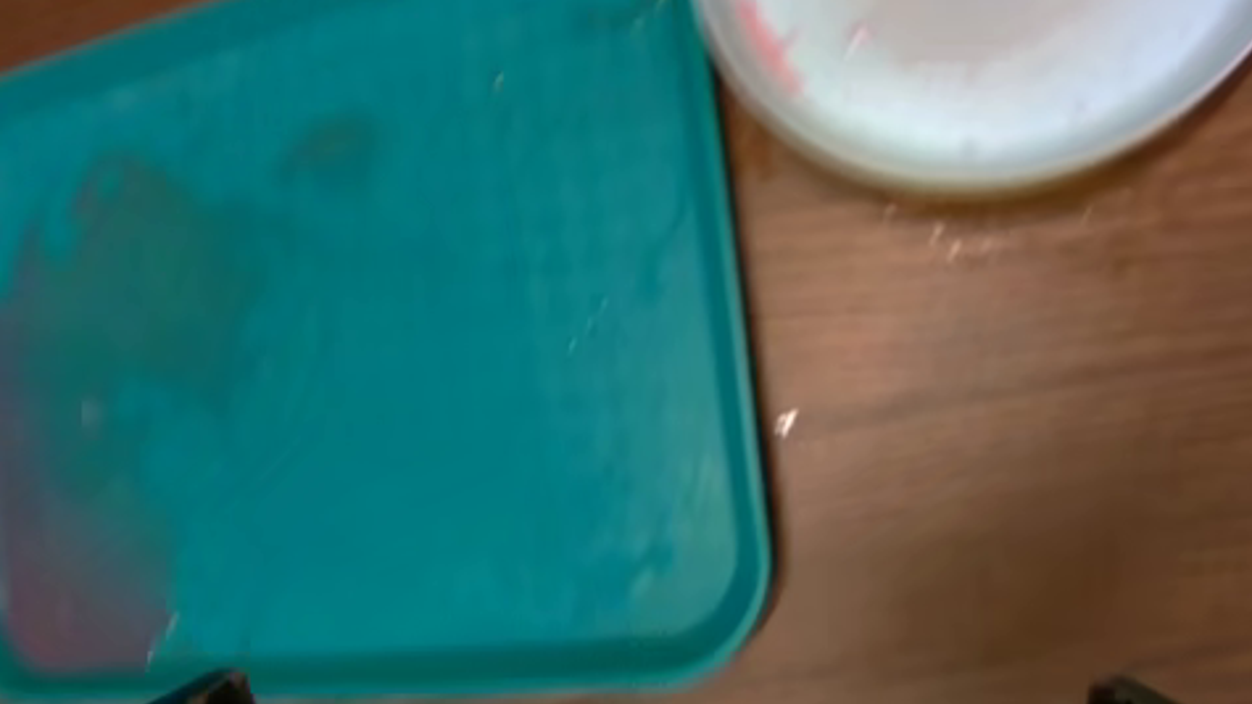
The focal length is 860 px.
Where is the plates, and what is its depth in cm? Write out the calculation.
Location: (987, 30)
Edge pixels: (720, 65), (1237, 65)
Apparent size = 1237 - 720 = 517 px
True size: about 15.3 cm
Distance from the camera = focal length * true size / apparent size = 860 * 15.3 / 517 = 25.5 cm
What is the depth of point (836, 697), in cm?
29.8
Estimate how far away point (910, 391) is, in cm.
29.2
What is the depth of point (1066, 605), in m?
0.276
